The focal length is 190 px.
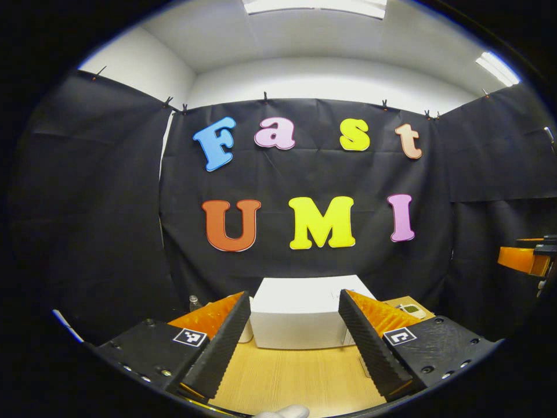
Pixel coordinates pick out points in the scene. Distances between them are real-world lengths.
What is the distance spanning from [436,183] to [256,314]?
1197 mm

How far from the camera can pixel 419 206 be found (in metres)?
0.828

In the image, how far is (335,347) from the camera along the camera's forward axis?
45.9 centimetres

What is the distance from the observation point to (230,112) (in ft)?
3.102

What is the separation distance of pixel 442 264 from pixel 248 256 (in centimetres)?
117.6

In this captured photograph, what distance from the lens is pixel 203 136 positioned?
92.1 cm

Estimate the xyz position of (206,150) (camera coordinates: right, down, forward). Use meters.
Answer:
(-0.404, -0.365, 0.922)

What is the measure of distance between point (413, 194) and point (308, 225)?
2.073 ft

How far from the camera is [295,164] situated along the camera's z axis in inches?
36.36

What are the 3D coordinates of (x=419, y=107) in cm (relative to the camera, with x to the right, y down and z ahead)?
(106.0, -92.3, 91.1)

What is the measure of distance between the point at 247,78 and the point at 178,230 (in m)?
1.187

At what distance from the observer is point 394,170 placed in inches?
33.89

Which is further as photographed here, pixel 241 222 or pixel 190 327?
pixel 241 222

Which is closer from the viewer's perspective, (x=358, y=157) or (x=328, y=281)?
(x=328, y=281)

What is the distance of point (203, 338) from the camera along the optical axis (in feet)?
0.210

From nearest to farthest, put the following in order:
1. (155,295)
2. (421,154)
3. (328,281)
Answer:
(328,281) → (155,295) → (421,154)

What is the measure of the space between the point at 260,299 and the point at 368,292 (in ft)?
1.156

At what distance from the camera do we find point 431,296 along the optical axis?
2.482 ft

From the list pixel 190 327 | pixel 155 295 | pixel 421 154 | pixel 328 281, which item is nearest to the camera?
pixel 190 327

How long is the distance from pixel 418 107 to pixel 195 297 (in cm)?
190.6

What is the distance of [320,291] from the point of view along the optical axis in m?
0.560

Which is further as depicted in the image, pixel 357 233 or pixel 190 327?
pixel 357 233

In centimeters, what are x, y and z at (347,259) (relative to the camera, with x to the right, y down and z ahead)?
(35.4, 29.7, 87.8)
